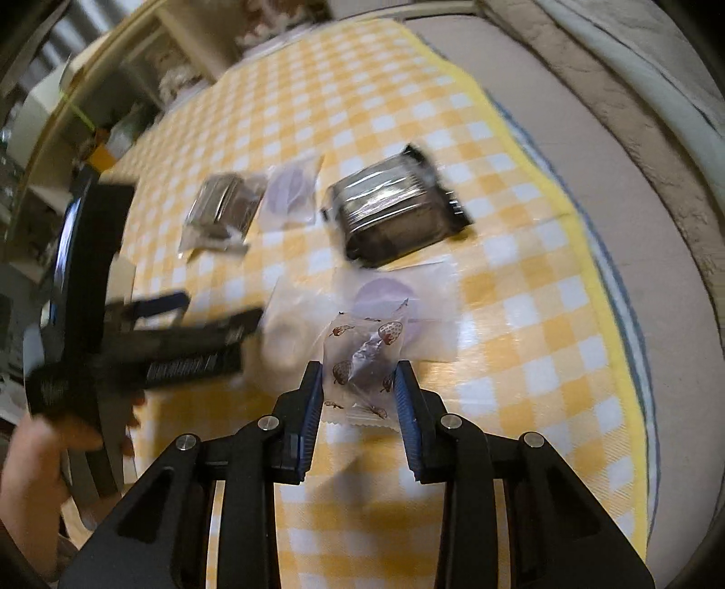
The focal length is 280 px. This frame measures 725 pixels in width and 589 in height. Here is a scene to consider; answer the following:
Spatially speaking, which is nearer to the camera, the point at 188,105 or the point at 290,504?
the point at 290,504

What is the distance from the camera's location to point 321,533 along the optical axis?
128 millimetres

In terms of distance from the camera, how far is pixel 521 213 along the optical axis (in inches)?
6.21

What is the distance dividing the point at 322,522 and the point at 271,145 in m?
0.35

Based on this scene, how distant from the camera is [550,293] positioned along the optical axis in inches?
5.51

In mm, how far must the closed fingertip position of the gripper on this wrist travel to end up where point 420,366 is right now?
43

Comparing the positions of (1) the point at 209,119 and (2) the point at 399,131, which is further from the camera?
(1) the point at 209,119

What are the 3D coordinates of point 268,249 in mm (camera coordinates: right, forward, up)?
(-73, 221, 39)

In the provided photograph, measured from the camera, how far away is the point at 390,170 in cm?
17.4

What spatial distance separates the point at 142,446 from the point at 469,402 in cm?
30.2

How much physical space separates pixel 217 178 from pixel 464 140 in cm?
23.1

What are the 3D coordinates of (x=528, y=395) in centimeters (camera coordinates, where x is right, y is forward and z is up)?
(9.5, 12.7, -5.5)

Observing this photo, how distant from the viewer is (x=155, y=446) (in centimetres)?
18.7

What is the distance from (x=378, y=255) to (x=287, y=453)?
0.14 m

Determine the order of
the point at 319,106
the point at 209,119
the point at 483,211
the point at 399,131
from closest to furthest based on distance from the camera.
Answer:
the point at 483,211 → the point at 399,131 → the point at 319,106 → the point at 209,119

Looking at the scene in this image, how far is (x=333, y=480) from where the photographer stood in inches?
5.58

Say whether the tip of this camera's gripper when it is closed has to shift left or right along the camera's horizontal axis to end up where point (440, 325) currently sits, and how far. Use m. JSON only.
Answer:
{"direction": "right", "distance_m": 0.047}

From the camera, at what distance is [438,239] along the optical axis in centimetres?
17.3

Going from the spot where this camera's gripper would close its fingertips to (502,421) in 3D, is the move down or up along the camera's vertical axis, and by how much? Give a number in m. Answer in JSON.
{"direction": "down", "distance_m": 0.032}

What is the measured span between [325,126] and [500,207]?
0.639ft

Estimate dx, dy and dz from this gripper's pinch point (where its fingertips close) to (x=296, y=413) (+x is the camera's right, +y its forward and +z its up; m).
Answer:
(-0.020, -0.047, -0.001)

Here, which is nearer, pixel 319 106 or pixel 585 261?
pixel 585 261

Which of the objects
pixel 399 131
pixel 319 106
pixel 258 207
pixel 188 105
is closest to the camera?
pixel 399 131

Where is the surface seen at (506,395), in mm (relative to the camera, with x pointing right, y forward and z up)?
(83, 131, -54)

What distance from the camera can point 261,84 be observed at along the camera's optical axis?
32.3 centimetres

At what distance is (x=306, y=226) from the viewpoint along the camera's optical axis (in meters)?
0.22

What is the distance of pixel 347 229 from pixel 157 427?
0.25 metres
